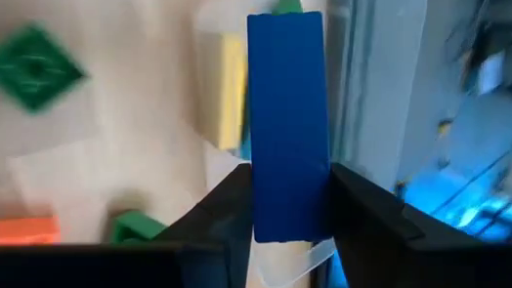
Across, is the long blue block located at (284, 108) bigger than 50 mm?
(A) Yes
(B) No

B

wondering how long the long blue block located at (284, 108) is
(A) 15 mm
(B) 32 mm
(C) 141 mm
(D) 67 mm

D

